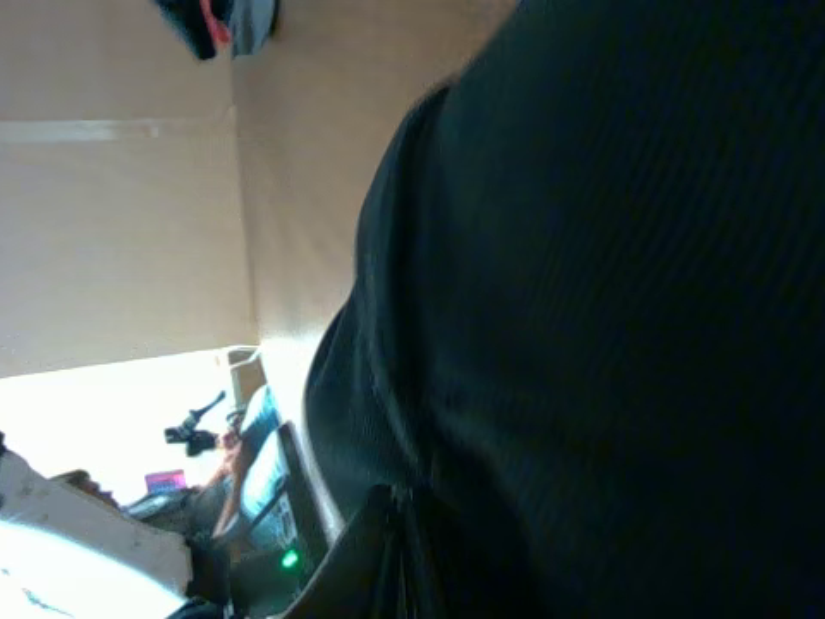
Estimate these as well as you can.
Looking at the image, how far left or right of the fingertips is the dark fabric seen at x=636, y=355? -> 4cm to the right
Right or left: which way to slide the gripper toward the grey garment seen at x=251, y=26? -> left
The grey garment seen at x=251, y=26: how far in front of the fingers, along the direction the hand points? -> 41cm
